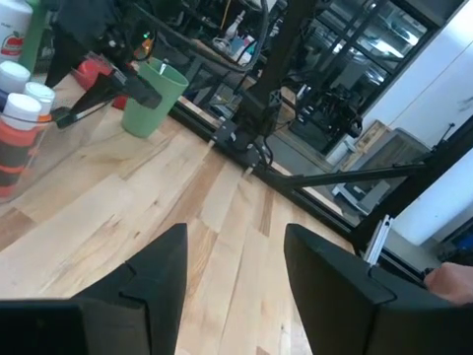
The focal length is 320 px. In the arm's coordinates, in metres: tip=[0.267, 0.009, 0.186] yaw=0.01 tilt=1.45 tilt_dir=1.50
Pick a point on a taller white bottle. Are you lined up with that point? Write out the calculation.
Taller white bottle: at (1, 16)
Spot straight below the gripper: below the image
Error right in the image ≈ -0.230 m
Error up in the image ≈ 0.279 m
Image right, in the arm's axes = (cos(yaw), sin(yaw)) = (cos(0.01), sin(0.01)) = (1.000, 0.010)
Image up, in the arm's axes = (-sin(yaw), cos(yaw)) = (-0.010, 1.000)
Move = error right × image right + error up × image up = -0.230 × (1.000, 0.010) + 0.279 × (-0.010, 1.000) = (-0.233, 0.277) m
Goal = tip + move = (0.267, 0.009) + (-0.233, 0.277) = (0.034, 0.286) m
Length of the move = √((-0.233)² + 0.277²) = 0.362 m
Lined up (within 0.02 m)? 0.362 ≥ 0.02, so no
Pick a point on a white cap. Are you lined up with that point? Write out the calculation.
White cap: at (23, 107)
Spot straight below the gripper: below the image
Error right in the image ≈ -0.146 m
Error up in the image ≈ 0.180 m
Image right, in the arm's axes = (cos(yaw), sin(yaw)) = (cos(0.01), sin(0.01)) = (1.000, 0.010)
Image up, in the arm's axes = (-sin(yaw), cos(yaw)) = (-0.010, 1.000)
Move = error right × image right + error up × image up = -0.146 × (1.000, 0.010) + 0.180 × (-0.010, 1.000) = (-0.148, 0.179) m
Goal = tip + move = (0.267, 0.009) + (-0.148, 0.179) = (0.119, 0.188) m
Length of the move = √((-0.148)² + 0.179²) = 0.232 m
Lined up (within 0.02 m)? 0.232 ≥ 0.02, so no
